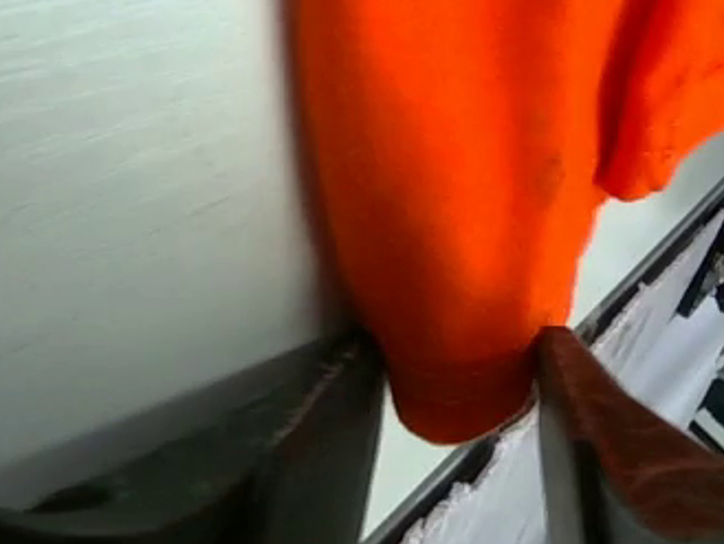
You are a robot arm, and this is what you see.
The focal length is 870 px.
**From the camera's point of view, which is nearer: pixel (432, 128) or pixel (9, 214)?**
pixel (9, 214)

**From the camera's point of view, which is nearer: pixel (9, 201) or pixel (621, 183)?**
pixel (9, 201)

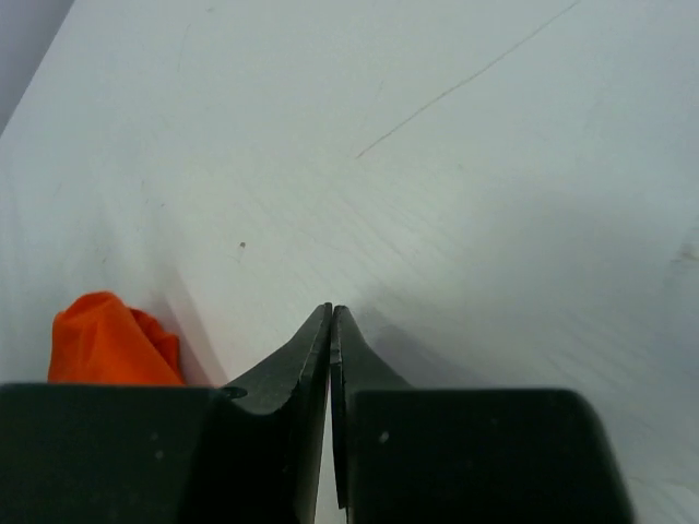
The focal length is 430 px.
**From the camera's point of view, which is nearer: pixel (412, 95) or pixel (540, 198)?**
pixel (540, 198)

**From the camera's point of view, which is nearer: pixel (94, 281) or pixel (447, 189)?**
pixel (447, 189)

